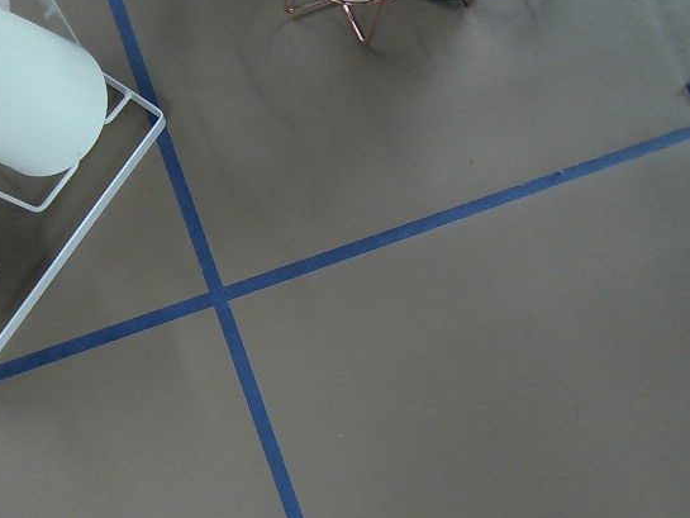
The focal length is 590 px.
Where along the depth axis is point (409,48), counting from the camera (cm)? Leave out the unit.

44.9

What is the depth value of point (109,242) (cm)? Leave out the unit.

39.3

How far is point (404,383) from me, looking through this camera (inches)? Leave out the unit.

15.9

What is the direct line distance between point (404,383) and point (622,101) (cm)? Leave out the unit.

27.8

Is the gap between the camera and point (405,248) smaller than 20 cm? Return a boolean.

False

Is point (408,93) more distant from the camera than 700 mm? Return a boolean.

False

